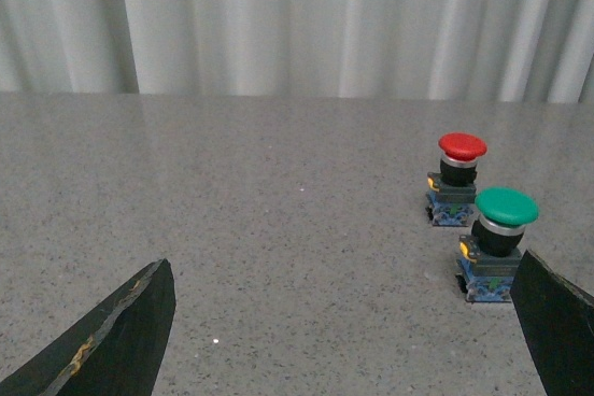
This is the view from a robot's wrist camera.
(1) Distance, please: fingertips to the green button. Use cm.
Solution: 20.2
